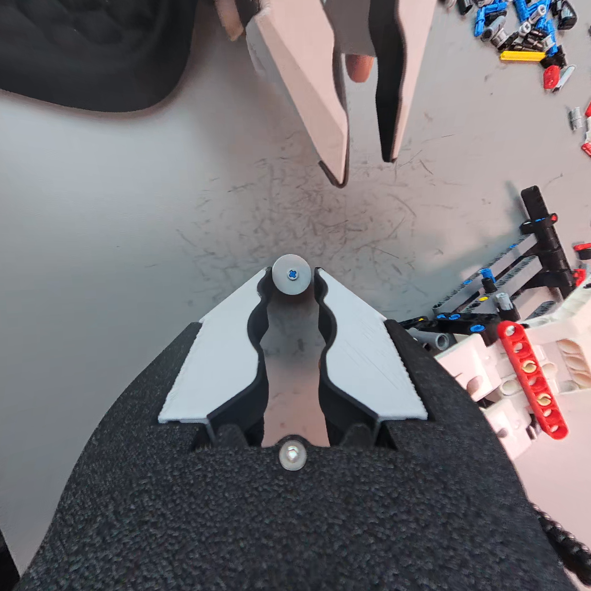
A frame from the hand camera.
Question: What's the depth to the spot at (524, 533), in inches? Reply in plain English.
Answer: The spot at (524, 533) lies at roughly 1.8 in from the camera.

Question: what is distance between the spot at (524, 533) and the spot at (160, 363)
Use inches. Reply in plain English.
Answer: The distance separating the spot at (524, 533) and the spot at (160, 363) is roughly 3.6 in.

Question: I'm wondering how far the spot at (517, 338) is from the spot at (105, 458). Use inches. Reply in plain English.
Answer: The spot at (105, 458) and the spot at (517, 338) are 5.4 in apart.

